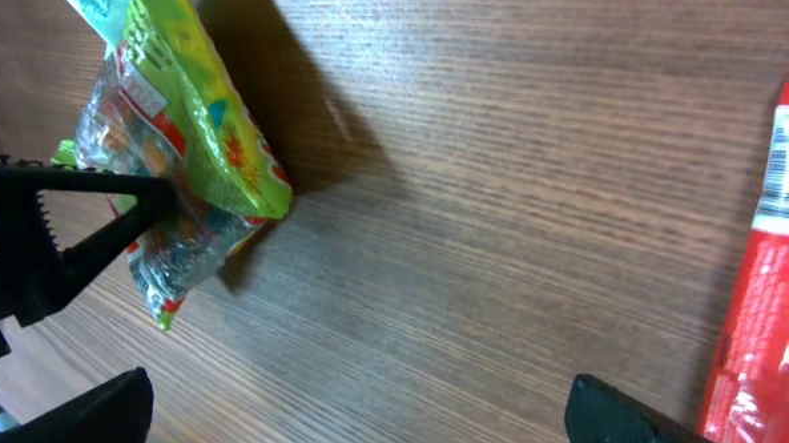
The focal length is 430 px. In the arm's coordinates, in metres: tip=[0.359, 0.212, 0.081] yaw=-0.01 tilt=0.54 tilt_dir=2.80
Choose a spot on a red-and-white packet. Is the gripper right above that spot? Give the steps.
Red-and-white packet: at (745, 405)
Where the gripper would land: (475, 272)
Offset right in the picture ~ 0.086 m
Offset up in the picture ~ -0.024 m
Picture right, in the arm's axes = (cos(yaw), sin(yaw)) = (cos(-0.01), sin(-0.01)) = (1.000, -0.010)
Picture up, in the arm's axes = (-sin(yaw), cos(yaw)) = (0.010, 1.000)
Move = offset right * picture right + offset up * picture up = 0.086 * (1.000, -0.010) + (-0.024) * (0.010, 1.000) = (0.086, -0.025) m
Goal = tip + move = (0.359, 0.212) + (0.086, -0.025) = (0.445, 0.187) m
Length of the move = sqrt(0.086**2 + (-0.025)**2) = 0.090 m
Lined up (within 0.02 m)? 0.090 >= 0.02, so no
